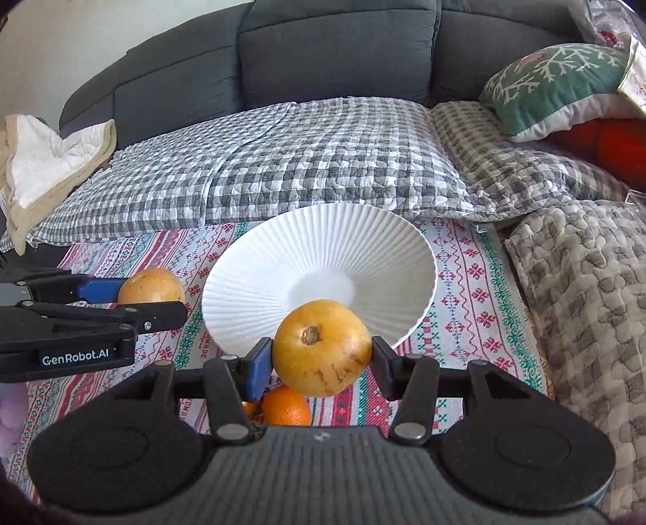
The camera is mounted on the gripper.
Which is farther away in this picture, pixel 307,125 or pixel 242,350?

pixel 307,125

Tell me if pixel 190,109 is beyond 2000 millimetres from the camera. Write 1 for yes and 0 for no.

0

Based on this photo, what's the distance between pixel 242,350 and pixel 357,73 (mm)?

742

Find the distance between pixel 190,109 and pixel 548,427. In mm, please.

1074

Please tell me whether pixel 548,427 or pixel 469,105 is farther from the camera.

pixel 469,105

